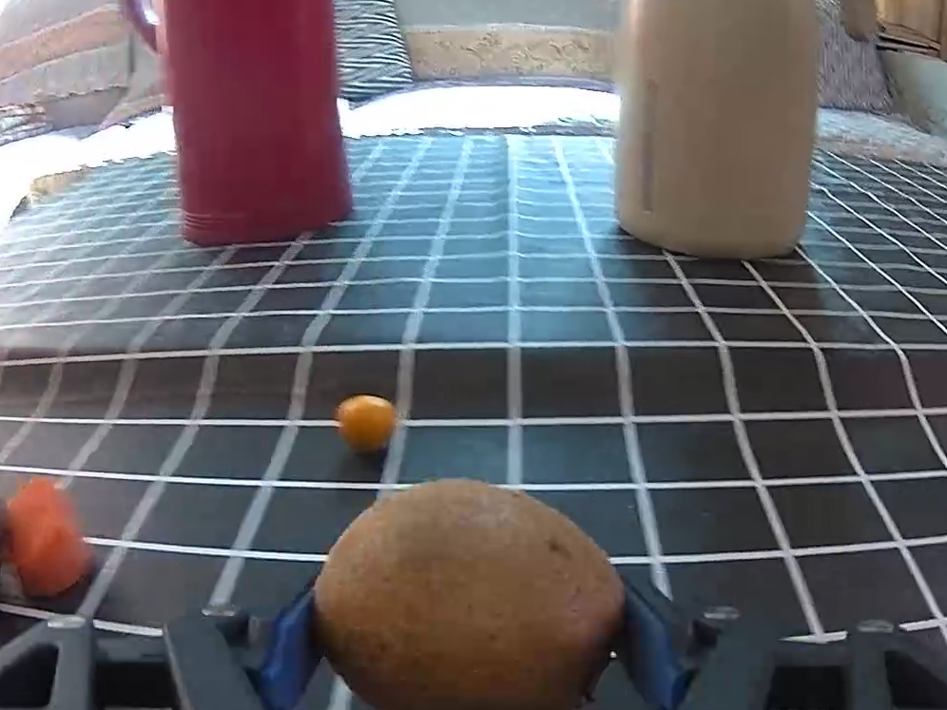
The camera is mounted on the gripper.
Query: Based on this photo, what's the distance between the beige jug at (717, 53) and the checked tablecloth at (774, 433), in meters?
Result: 0.213
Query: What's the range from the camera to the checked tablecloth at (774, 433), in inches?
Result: 10.6
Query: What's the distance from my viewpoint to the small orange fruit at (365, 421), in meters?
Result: 0.265
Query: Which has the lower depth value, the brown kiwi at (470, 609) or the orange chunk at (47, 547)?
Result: brown kiwi
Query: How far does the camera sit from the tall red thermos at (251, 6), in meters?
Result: 0.380
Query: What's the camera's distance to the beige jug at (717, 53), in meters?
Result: 0.332
